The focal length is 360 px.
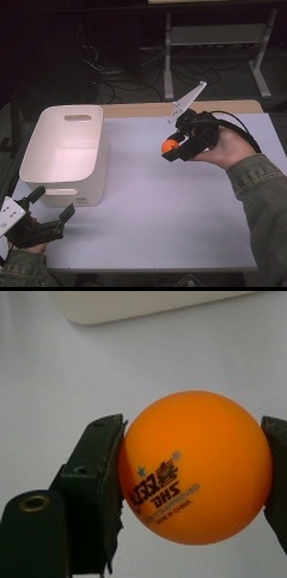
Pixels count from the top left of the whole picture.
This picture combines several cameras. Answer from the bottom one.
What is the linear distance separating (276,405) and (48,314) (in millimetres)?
232

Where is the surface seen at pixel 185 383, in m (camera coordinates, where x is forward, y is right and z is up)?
(0.320, 0.038, 0.047)

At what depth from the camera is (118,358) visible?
327 millimetres

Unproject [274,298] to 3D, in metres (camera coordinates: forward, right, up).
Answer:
(0.351, 0.135, 0.140)

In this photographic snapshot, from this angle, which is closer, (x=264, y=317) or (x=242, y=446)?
(x=242, y=446)

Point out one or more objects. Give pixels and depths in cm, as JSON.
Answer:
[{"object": "ball", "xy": [194, 466], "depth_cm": 7.8}]

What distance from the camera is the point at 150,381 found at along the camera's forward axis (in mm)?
320

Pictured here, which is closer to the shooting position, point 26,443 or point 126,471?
point 126,471

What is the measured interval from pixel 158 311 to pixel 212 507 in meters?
0.283

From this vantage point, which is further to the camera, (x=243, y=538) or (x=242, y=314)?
(x=242, y=314)

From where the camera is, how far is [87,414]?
0.309 meters

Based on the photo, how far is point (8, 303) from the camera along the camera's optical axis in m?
0.342

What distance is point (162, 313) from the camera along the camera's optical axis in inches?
13.49

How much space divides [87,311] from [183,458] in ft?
0.853

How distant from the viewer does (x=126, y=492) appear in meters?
0.088

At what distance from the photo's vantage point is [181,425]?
0.258 ft

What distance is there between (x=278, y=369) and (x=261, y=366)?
0.016 meters

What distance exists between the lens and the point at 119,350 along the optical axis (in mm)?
329
